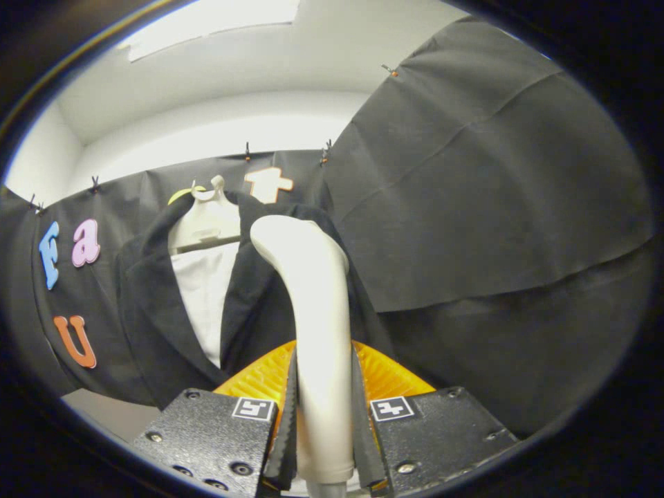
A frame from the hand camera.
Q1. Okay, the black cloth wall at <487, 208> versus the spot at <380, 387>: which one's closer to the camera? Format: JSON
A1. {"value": "spot at <380, 387>"}

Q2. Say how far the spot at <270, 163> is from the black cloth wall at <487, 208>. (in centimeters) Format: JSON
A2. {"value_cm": 92.6}

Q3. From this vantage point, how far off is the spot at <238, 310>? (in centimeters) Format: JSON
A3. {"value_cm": 26.7}

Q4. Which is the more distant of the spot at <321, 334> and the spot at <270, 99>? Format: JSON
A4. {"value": "spot at <270, 99>"}

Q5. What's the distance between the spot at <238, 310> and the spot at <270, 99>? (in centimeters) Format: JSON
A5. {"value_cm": 158.5}

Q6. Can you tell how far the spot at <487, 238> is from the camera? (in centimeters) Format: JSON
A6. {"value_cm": 35.3}

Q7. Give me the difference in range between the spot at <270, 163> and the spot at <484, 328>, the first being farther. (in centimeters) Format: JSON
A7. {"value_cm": 58.3}

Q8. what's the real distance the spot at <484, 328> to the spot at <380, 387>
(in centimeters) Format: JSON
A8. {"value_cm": 44.1}

